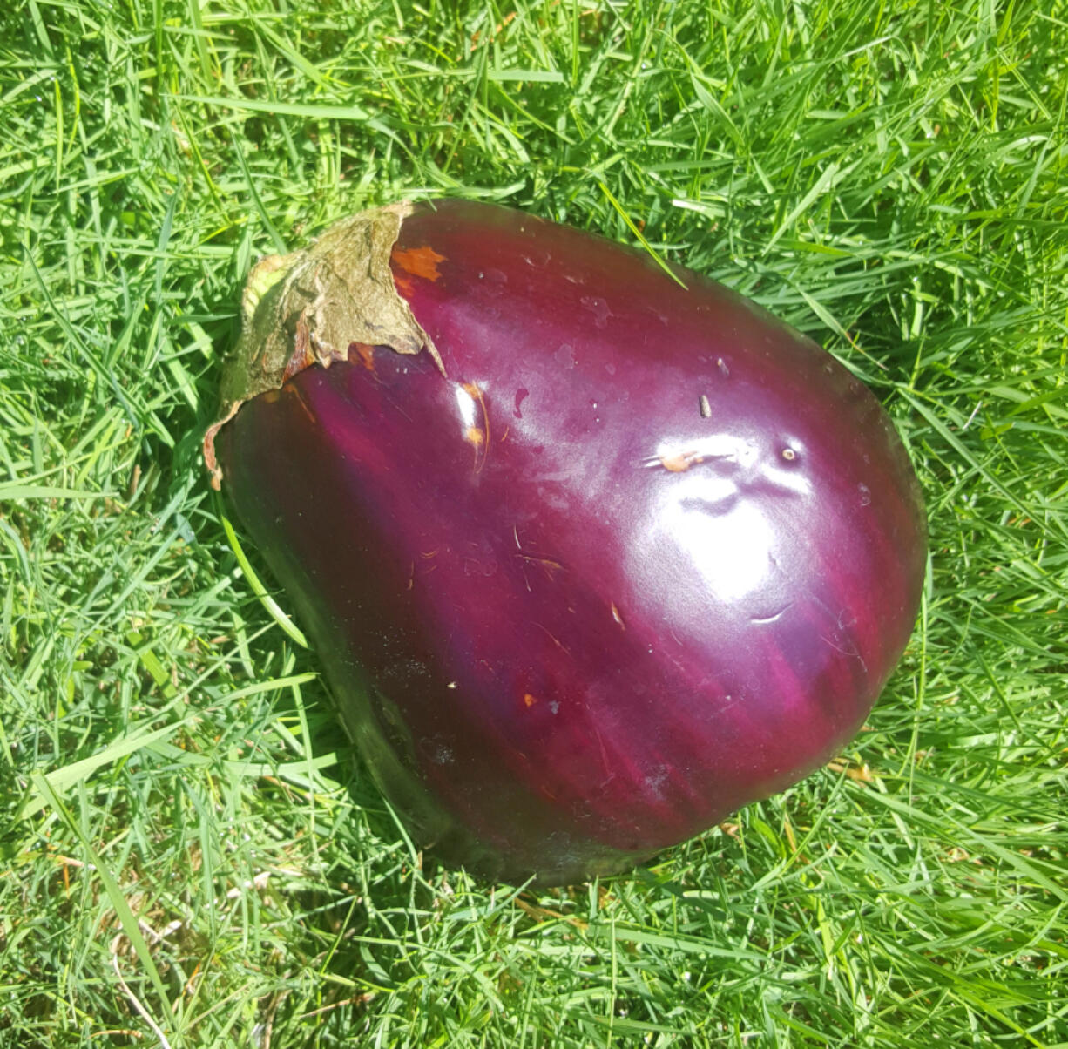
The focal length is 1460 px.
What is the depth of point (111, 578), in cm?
37.8
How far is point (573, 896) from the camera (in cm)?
38.2
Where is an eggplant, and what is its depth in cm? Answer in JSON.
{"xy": [563, 531], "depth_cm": 29.9}
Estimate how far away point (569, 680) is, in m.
0.306
